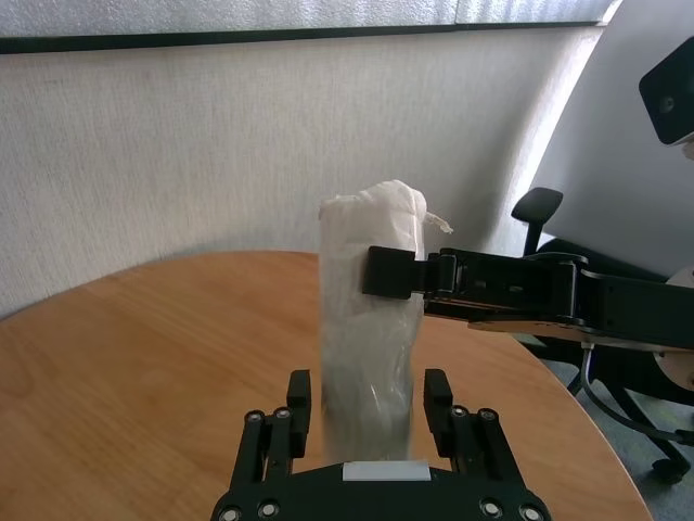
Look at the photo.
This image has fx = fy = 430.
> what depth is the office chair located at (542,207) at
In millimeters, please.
Roughly 1037 mm.
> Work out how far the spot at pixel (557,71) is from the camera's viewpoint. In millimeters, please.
Roughly 1110 mm.
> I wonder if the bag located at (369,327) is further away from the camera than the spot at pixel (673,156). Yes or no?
No.
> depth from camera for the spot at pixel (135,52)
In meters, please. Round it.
Roughly 0.41 m.
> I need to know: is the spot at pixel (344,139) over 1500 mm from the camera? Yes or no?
No.
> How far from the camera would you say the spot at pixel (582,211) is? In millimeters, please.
Roughly 1121 mm.
